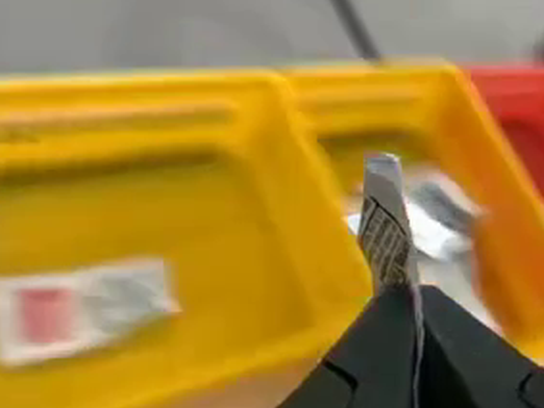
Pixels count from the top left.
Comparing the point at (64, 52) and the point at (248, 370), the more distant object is the point at (64, 52).
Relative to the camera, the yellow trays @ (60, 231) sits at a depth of 25 cm.
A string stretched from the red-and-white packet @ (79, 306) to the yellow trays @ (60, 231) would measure 3 cm.
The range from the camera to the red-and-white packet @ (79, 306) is 23 cm.
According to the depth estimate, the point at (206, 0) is 167 cm from the camera.
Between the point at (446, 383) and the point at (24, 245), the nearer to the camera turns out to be the point at (446, 383).
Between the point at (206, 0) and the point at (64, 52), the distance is 44 cm.
